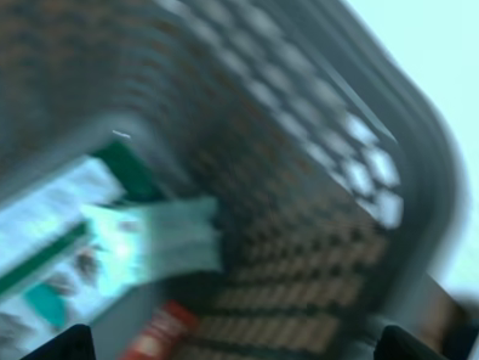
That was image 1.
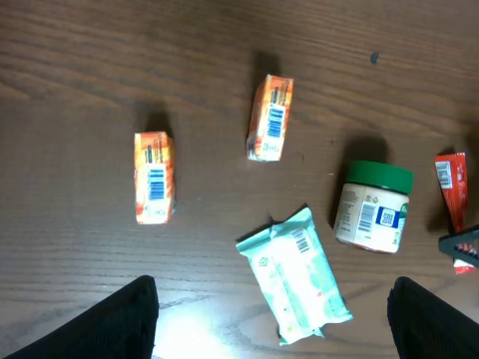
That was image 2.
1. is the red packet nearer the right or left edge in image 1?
left
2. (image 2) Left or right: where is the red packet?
right
